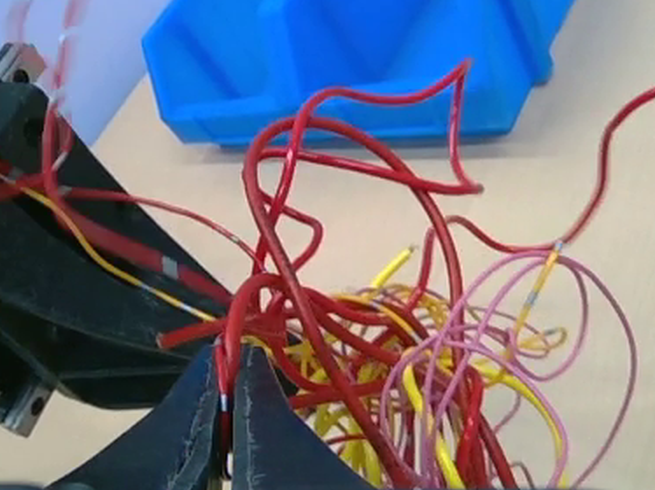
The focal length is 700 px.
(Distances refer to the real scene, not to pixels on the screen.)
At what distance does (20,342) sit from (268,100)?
364 millimetres

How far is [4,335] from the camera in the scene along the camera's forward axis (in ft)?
0.560

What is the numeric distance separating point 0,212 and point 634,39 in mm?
404

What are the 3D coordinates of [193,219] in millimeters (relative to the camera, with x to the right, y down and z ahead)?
(-112, -21, 569)

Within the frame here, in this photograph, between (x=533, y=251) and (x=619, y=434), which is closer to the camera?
(x=619, y=434)

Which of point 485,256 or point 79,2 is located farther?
point 79,2

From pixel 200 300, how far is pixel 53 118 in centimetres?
6.3

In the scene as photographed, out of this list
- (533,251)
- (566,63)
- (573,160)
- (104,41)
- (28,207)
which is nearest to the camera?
(28,207)

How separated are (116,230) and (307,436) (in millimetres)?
111

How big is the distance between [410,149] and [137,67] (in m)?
0.512

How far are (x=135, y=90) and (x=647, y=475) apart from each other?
27.43 inches

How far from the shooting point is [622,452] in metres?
0.292

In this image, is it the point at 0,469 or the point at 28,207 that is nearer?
the point at 28,207

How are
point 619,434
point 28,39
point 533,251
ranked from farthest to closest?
point 28,39 → point 533,251 → point 619,434

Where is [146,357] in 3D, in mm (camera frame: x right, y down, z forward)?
(-50, 31, 185)

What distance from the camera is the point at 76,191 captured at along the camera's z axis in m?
0.180

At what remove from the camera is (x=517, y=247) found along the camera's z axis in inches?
15.23

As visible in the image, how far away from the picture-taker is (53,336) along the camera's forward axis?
18.0cm

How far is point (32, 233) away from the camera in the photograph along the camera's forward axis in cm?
16.8

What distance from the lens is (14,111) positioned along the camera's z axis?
0.166 m

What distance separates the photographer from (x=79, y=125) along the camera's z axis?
0.812 m

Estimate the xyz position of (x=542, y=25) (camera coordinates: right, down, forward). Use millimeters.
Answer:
(134, -139, 458)

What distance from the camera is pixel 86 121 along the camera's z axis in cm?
81.8
